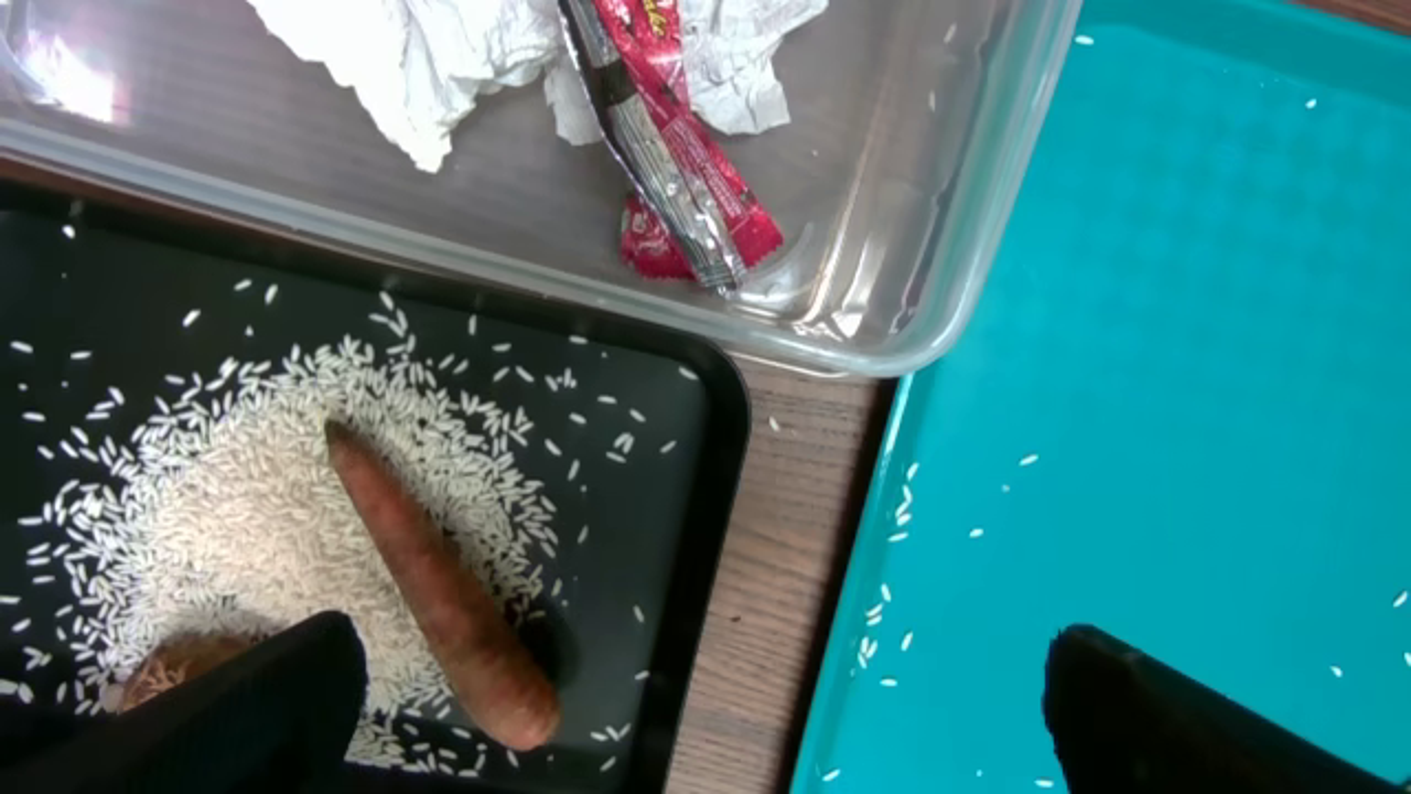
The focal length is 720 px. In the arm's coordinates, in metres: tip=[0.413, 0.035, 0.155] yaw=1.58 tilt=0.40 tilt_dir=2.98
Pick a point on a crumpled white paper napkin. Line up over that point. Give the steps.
Crumpled white paper napkin: pixel (444, 56)
Spot straight below the gripper: (675, 465)
Gap right in the picture ≈ -0.064 m
Gap up in the picture ≈ 0.120 m
Picture right, in the arm's axes = (cos(yaw), sin(yaw)) = (cos(1.58), sin(1.58)) = (-0.009, 1.000)
Picture up, in the arm's axes = (-sin(yaw), cos(yaw)) = (-1.000, -0.009)
Move = gap right · picture right + gap up · picture up = -0.064 · (-0.009, 1.000) + 0.120 · (-1.000, -0.009) = (-0.119, -0.065) m
Goal = tip + move = (0.413, 0.035) + (-0.119, -0.065) = (0.294, -0.030) m
Distance to move = √((-0.119)² + (-0.065)²) = 0.136 m
Lined up before the move (within 0.02 m)? 0.136 ≥ 0.02, so no
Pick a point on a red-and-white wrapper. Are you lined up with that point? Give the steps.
Red-and-white wrapper: pixel (722, 186)
Spot straight below the gripper: (675, 465)
Gap right in the picture ≈ 0.014 m
Gap up in the picture ≈ 0.090 m
Picture right, in the arm's axes = (cos(yaw), sin(yaw)) = (cos(1.58), sin(1.58)) = (-0.009, 1.000)
Picture up, in the arm's axes = (-sin(yaw), cos(yaw)) = (-1.000, -0.009)
Move = gap right · picture right + gap up · picture up = 0.014 · (-0.009, 1.000) + 0.090 · (-1.000, -0.009) = (-0.090, 0.013) m
Goal = tip + move = (0.413, 0.035) + (-0.090, 0.013) = (0.323, 0.048) m
Distance to move = √((-0.090)² + 0.013²) = 0.091 m
Lined up (within 0.02 m)? 0.091 ≥ 0.02, so no
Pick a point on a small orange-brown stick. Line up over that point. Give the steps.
Small orange-brown stick: pixel (444, 596)
Spot straight below the gripper: (675, 465)
Gap right in the picture ≈ -0.074 m
Gap up in the picture ≈ -0.038 m
Picture right, in the arm's axes = (cos(yaw), sin(yaw)) = (cos(1.58), sin(1.58)) = (-0.009, 1.000)
Picture up, in the arm's axes = (-sin(yaw), cos(yaw)) = (-1.000, -0.009)
Move = gap right · picture right + gap up · picture up = -0.074 · (-0.009, 1.000) + (-0.038) · (-1.000, -0.009) = (0.039, -0.074) m
Goal = tip + move = (0.413, 0.035) + (0.039, -0.074) = (0.452, -0.039) m
Distance to move = √(0.039² + (-0.074)²) = 0.084 m
Lined up before the move (within 0.02 m)? 0.084 ≥ 0.02, so no
